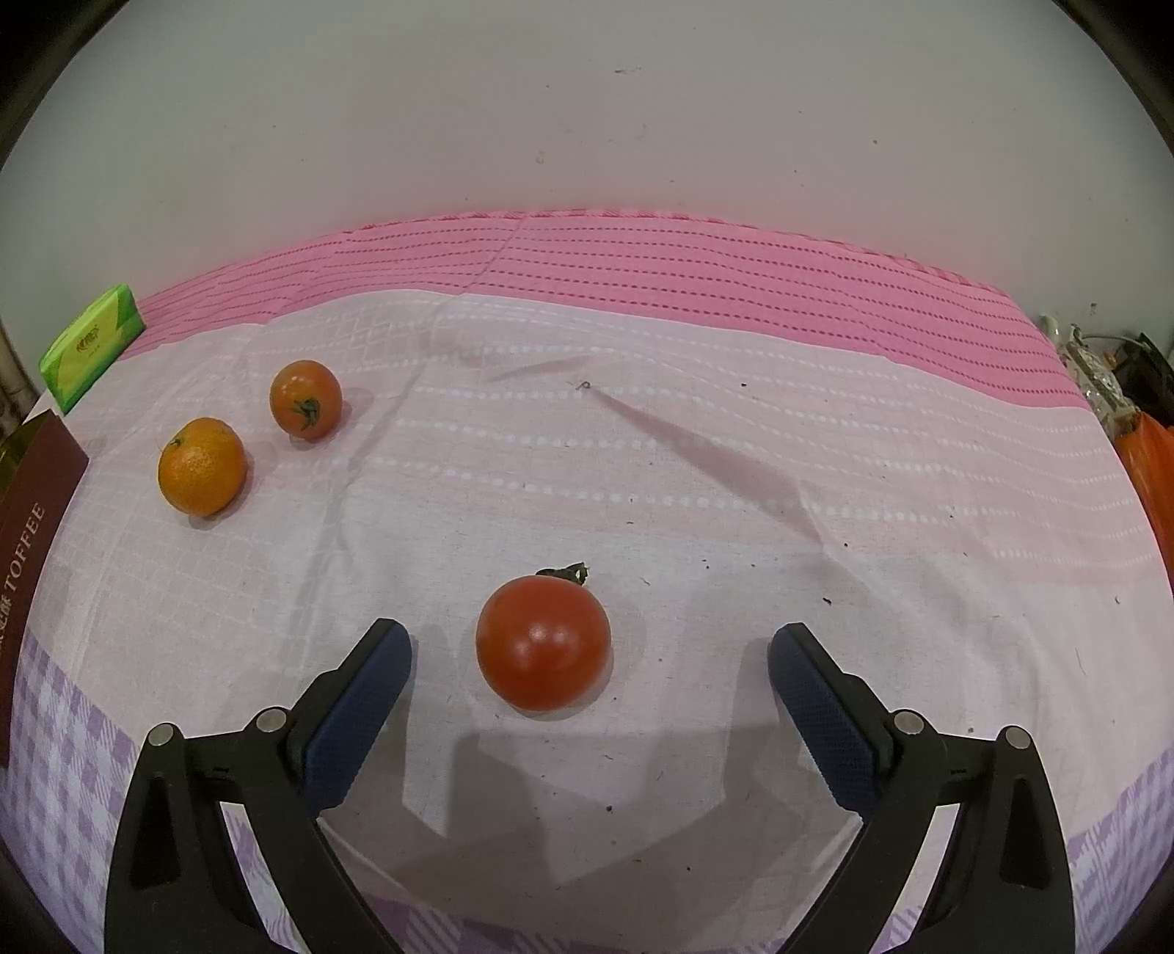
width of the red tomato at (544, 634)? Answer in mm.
29
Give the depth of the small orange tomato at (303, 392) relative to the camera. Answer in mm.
139
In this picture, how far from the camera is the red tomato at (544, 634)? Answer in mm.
88
